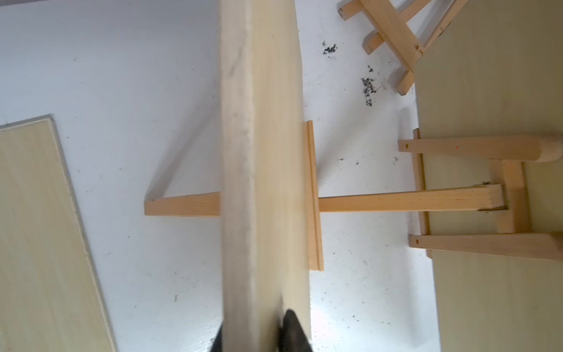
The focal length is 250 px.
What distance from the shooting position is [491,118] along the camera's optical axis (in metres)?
0.261

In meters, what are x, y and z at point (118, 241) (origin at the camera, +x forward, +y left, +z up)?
(0.318, 0.219, -0.082)

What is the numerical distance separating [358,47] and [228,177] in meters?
0.470

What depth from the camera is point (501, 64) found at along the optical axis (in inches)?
9.60

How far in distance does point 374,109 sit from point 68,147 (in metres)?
0.469

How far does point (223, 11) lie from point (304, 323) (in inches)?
6.87

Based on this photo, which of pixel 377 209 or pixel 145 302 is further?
pixel 145 302

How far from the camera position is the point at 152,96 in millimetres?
347

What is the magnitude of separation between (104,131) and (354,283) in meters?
0.429

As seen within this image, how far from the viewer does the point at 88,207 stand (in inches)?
12.24

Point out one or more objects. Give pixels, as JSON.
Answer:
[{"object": "tilted board", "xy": [258, 152]}]

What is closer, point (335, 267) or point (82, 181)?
point (82, 181)

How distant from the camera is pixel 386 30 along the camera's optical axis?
1.430 feet

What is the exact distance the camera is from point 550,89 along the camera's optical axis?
0.203 meters

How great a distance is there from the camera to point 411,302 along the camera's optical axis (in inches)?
17.57

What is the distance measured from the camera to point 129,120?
1.099 feet

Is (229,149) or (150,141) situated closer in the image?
(229,149)

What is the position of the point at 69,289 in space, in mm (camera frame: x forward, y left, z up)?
(292, 266, -133)
